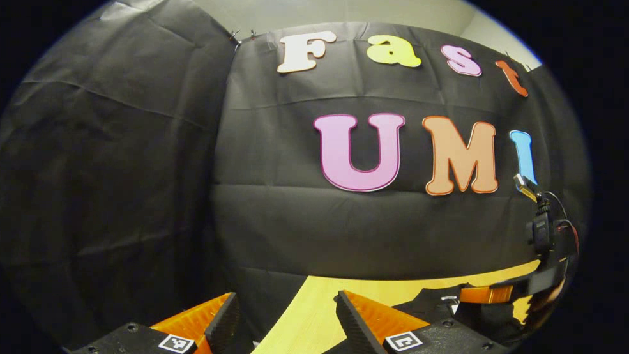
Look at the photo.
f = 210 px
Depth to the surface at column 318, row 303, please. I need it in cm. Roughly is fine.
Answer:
43 cm
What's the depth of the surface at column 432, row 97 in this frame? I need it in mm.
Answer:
614 mm
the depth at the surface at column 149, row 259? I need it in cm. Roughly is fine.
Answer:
36 cm
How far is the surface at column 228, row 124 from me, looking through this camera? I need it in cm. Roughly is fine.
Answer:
77 cm
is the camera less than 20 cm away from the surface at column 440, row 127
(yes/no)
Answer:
No
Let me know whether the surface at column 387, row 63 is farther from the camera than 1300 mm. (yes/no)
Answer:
No
